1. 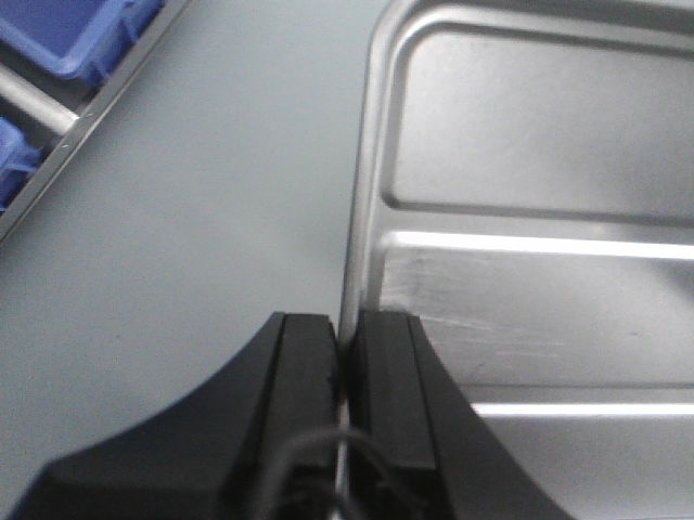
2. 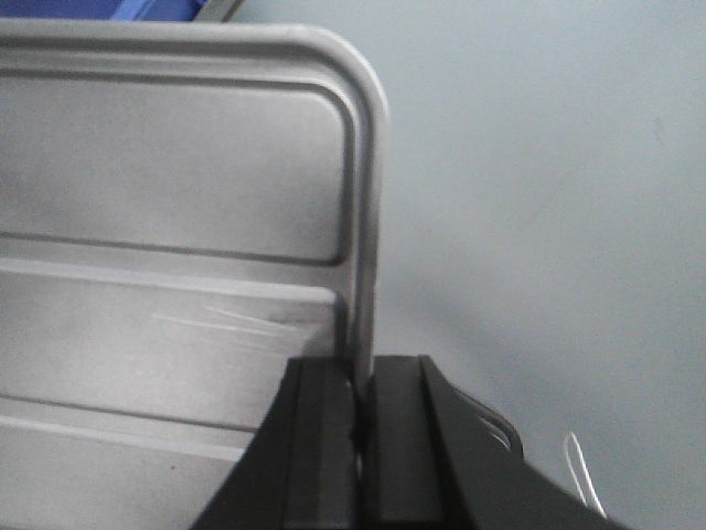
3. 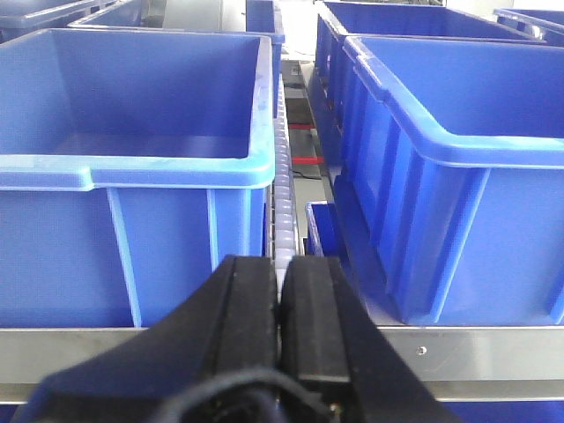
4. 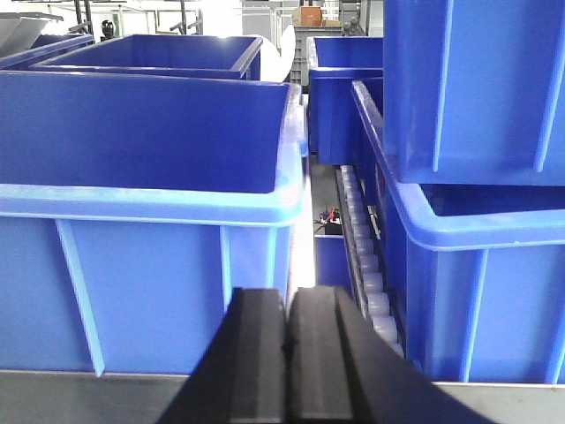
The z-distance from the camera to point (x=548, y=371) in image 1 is 14.0 centimetres.
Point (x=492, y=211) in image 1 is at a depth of 12.8 centimetres.
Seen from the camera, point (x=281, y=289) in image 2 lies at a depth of 12.0 centimetres.
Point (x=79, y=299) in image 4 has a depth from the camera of 29.4 centimetres.
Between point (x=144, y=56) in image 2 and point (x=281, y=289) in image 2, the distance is 5.4 centimetres.
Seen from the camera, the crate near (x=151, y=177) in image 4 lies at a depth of 59.1 centimetres.
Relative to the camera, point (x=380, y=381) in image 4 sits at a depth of 7.2 centimetres.
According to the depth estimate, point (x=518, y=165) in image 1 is 12.6 centimetres from the camera.
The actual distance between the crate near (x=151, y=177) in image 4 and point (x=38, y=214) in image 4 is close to 32.8 centimetres.
